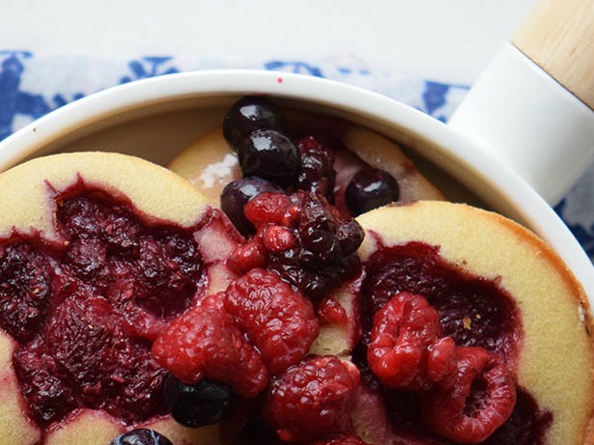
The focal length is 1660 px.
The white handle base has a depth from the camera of 13 inches.
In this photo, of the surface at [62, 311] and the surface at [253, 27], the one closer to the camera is the surface at [62, 311].
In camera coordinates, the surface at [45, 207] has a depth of 12 inches.
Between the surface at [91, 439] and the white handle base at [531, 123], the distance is 4 inches.
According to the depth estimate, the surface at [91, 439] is 12 inches from the camera.
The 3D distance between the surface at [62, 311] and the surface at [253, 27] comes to 4 inches.
